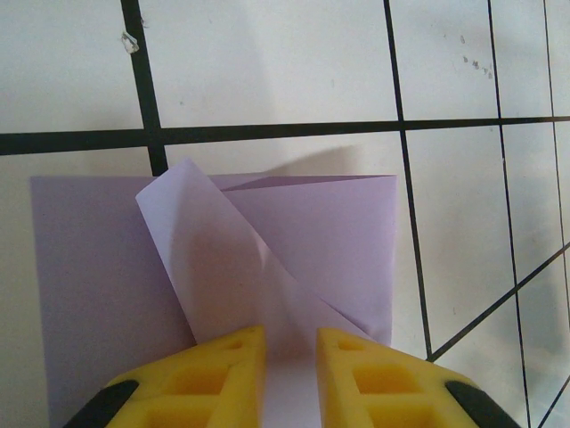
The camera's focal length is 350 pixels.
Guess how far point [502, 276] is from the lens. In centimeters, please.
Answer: 20.0 cm
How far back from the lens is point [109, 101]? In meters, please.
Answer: 0.075 m
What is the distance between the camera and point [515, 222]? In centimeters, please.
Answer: 21.3 cm
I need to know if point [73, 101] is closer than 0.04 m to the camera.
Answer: no
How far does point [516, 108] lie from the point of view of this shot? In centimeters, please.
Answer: 21.8 cm
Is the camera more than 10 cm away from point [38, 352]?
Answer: no
